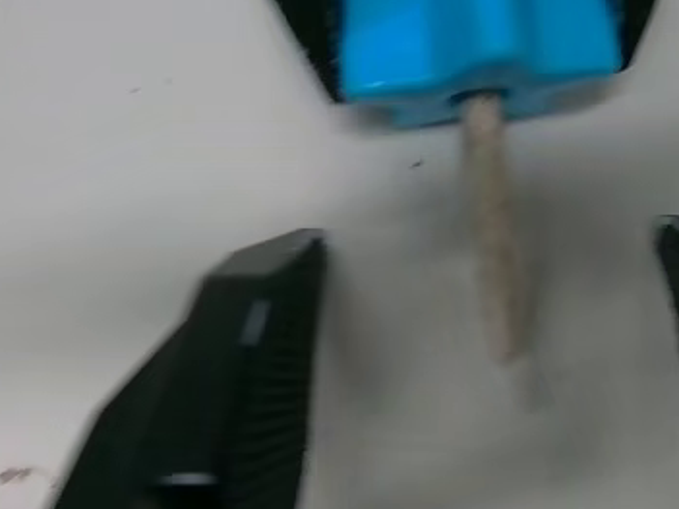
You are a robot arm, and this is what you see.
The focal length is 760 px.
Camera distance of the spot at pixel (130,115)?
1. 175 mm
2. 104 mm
2. 104 mm
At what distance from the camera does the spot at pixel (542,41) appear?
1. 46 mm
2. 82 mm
2. 82 mm
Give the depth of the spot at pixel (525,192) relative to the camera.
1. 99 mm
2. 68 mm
1. 99 mm
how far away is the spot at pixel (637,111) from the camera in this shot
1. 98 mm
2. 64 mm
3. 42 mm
1. 98 mm
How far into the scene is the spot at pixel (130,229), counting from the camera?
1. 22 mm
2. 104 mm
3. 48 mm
2. 104 mm
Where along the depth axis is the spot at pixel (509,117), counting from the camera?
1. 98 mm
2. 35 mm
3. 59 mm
1. 98 mm
